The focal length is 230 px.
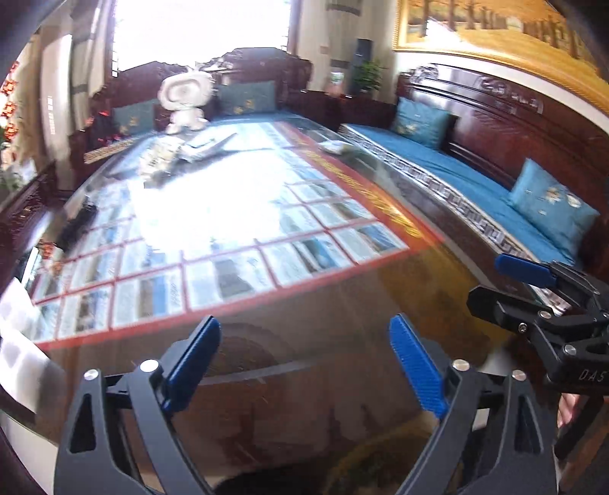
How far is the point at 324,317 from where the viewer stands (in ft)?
0.77

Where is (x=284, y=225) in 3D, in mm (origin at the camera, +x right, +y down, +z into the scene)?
(-32, -42, 348)

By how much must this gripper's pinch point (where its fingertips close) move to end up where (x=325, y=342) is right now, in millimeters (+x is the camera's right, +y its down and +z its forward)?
(19, 49, 82)

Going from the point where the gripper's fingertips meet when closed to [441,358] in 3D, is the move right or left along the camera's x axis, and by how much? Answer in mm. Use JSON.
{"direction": "right", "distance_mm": 53}

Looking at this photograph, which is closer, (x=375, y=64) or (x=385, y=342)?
(x=385, y=342)

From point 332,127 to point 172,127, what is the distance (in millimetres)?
1191

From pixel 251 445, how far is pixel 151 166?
0.58 meters

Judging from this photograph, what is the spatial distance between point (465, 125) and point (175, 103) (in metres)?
1.69

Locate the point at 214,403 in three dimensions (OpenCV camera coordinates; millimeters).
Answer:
(-76, 124, 156)

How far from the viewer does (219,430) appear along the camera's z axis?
0.14 m

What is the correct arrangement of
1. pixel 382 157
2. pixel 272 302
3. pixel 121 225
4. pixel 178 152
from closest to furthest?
1. pixel 272 302
2. pixel 121 225
3. pixel 178 152
4. pixel 382 157

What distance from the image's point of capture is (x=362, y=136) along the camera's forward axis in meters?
1.32

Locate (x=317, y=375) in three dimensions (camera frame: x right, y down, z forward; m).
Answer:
(0.010, 0.106, 0.187)

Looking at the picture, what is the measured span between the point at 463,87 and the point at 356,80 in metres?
1.04

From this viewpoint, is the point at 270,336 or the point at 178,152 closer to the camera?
the point at 270,336

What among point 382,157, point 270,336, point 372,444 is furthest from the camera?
point 382,157

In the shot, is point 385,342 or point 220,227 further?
point 220,227

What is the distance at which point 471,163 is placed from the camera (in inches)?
45.21

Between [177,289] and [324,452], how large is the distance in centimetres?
22.7

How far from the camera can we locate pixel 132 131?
4.670 feet

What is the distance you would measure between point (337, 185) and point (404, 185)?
18.6cm

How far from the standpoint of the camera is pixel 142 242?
29.4cm

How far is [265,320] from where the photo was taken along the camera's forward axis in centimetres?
22.5

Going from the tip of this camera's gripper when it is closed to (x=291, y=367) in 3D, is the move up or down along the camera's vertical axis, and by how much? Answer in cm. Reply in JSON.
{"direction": "down", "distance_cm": 6.6}

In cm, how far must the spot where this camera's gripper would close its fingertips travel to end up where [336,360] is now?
9.7

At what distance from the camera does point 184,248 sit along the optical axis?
293 millimetres

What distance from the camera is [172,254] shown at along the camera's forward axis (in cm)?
28.2
